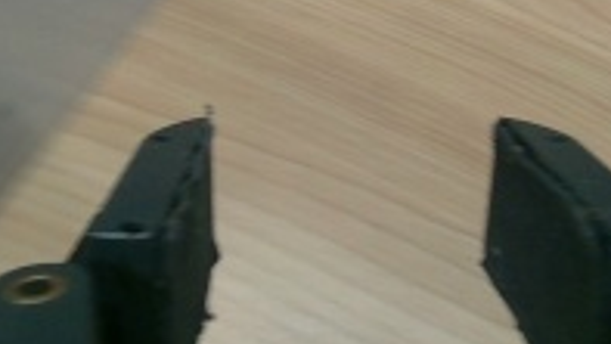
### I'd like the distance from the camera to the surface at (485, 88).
7.9 in

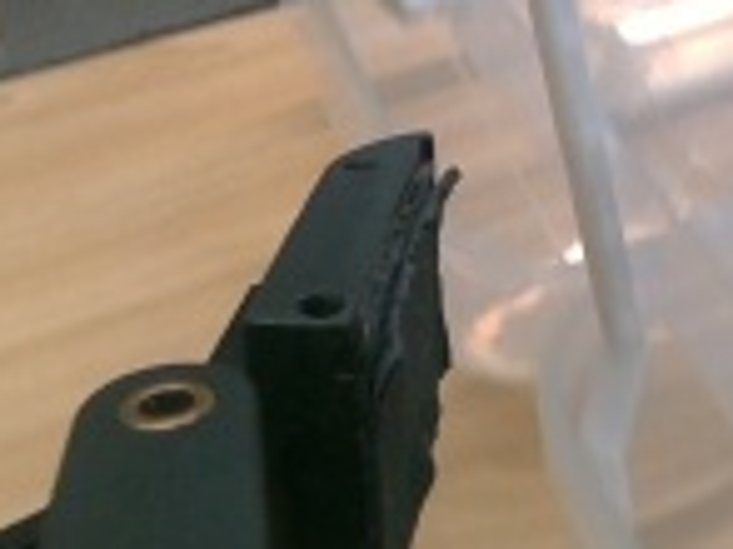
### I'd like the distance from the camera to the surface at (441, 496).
12.0 in

